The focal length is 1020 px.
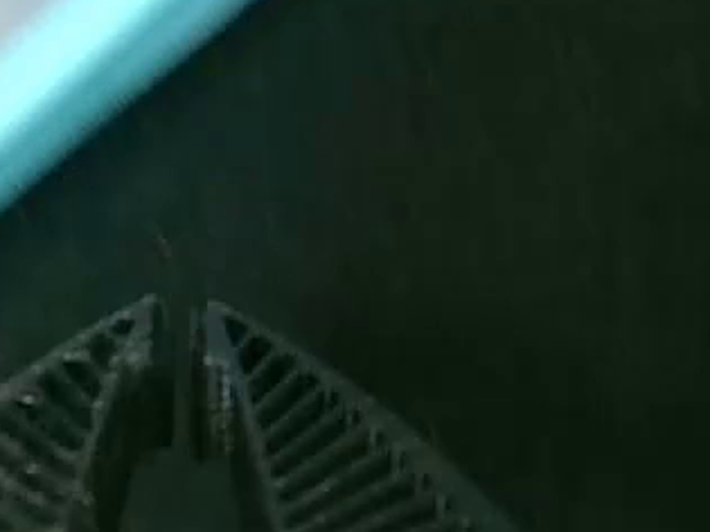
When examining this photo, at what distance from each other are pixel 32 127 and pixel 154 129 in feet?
0.07

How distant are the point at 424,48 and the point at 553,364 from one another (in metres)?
0.06

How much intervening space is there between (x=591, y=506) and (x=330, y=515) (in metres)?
0.08

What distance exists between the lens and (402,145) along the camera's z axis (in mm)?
182

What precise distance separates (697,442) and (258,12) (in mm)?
105

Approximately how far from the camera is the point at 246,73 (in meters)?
0.18

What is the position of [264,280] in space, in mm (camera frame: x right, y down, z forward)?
(-15, 3, 173)

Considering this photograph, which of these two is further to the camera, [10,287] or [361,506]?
[10,287]

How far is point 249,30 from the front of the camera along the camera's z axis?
0.18m

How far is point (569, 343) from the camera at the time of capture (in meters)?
0.18

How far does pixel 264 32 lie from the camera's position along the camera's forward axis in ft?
0.60

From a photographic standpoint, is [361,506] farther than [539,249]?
No

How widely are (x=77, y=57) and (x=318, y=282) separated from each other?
0.06 m

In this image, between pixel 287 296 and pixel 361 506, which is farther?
pixel 287 296

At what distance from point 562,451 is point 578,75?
2.65 inches

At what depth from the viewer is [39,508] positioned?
97 mm

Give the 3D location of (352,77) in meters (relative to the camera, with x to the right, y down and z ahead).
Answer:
(0.000, -0.034, 0.183)

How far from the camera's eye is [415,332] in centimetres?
17.5

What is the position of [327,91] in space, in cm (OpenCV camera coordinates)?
(-0.5, -3.1, 18.2)

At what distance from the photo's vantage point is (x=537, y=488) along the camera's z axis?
173 millimetres

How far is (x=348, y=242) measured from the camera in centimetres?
17.7
